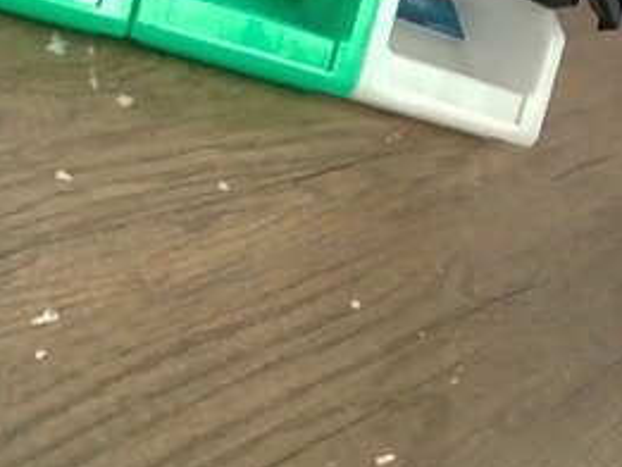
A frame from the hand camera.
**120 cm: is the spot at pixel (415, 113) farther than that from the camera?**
No

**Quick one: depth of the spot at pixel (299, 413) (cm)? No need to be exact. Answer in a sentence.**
Measured from the camera, the spot at pixel (299, 413) is 39 cm away.

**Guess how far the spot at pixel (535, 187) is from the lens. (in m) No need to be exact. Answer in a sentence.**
In this image, the depth of the spot at pixel (535, 187) is roughly 0.57 m.

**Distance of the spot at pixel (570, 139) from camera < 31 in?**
Yes

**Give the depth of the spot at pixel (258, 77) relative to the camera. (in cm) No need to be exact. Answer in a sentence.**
In camera coordinates, the spot at pixel (258, 77) has a depth of 52 cm.

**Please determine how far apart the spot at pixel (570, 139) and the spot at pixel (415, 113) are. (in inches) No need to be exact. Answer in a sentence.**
The direct distance between the spot at pixel (570, 139) and the spot at pixel (415, 113) works out to 6 in.

